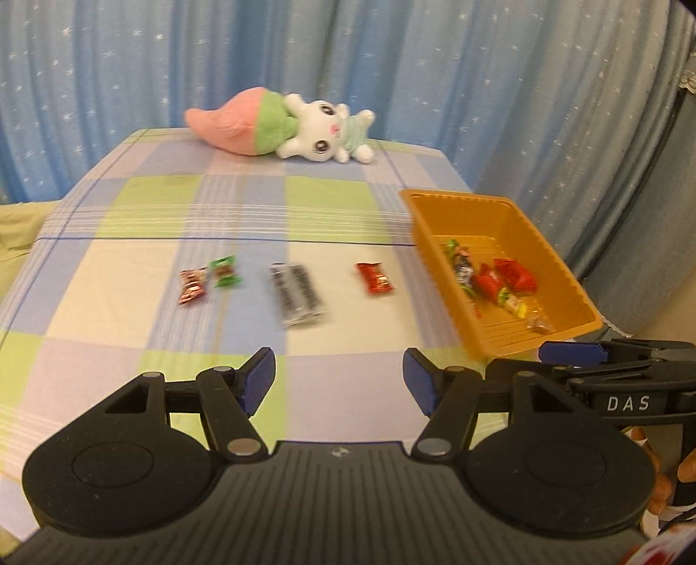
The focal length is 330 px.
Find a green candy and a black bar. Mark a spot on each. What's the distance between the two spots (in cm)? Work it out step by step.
Green candy: pixel (224, 271), depth ≈ 36.3 cm
Black bar: pixel (297, 294), depth ≈ 34.4 cm
Offset across the image ≈ 9.3 cm
Depth offset = 36.3 - 34.4 = 1.9 cm
Total distance = √(offset across the image² + depth offset²) = √(9.3² + 1.9²) = 9.5 cm
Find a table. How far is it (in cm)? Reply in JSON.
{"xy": [339, 208], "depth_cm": 50.5}
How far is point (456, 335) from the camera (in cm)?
36.2
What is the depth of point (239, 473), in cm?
5.1
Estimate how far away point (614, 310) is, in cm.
96.3
